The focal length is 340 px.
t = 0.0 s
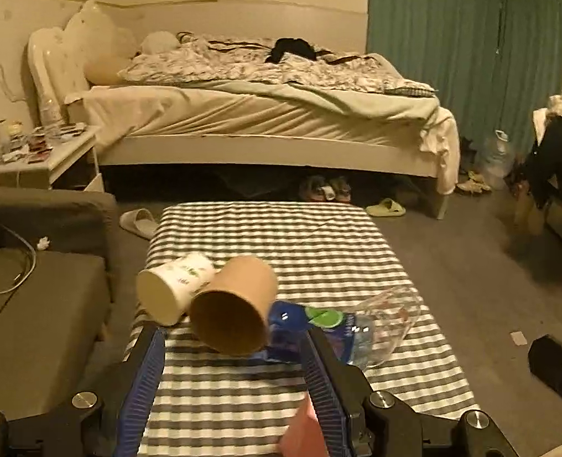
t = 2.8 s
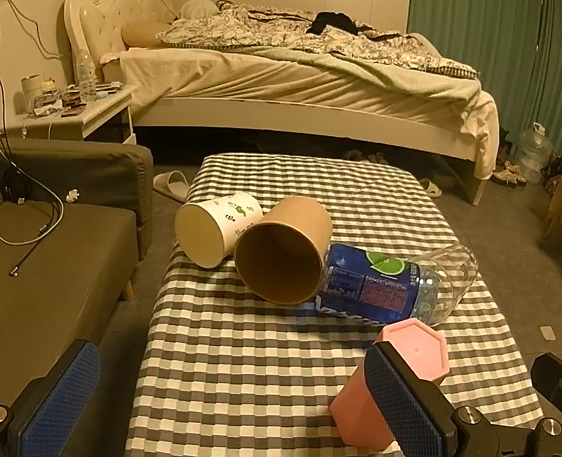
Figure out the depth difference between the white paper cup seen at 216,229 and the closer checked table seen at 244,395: 8cm
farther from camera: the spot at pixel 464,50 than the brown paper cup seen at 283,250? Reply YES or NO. YES
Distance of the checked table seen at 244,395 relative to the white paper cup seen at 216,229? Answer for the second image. 16cm
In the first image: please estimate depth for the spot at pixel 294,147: 153cm
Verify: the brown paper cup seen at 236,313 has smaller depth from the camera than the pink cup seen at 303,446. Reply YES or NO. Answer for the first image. NO
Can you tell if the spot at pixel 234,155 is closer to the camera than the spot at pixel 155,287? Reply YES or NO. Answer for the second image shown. YES
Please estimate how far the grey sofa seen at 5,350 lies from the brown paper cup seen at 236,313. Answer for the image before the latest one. 54cm
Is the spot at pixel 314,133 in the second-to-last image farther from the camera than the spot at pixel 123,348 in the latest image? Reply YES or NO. YES
